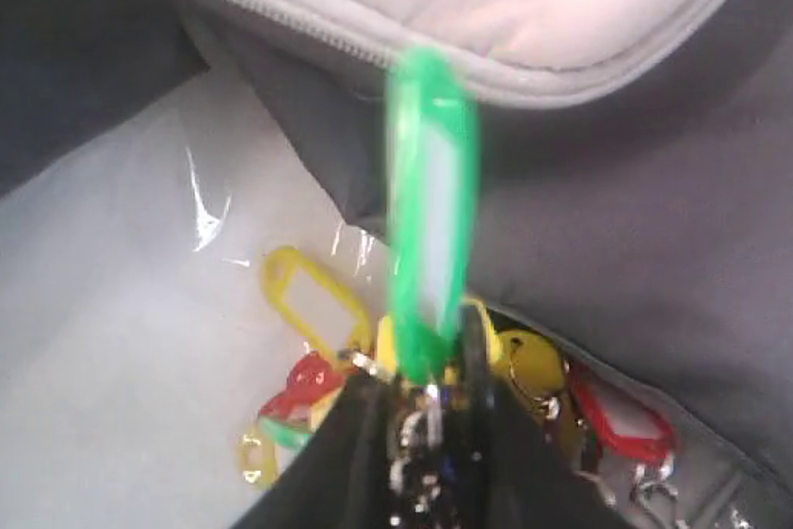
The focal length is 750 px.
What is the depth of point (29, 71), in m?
0.187
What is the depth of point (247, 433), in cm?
22.8
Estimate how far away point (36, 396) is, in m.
0.227
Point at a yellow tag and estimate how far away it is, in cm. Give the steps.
Position in the image: (313, 301)
Endpoints: (294, 326), (338, 282)
Size in pixels = √((338 − 294)² + (326 − 282)²) = 62 px
Physical size ≈ 1.9 cm
Distance from the camera = focal length × physical size / size in pixels = 750 × 1.9 / 62 = 23.0 cm
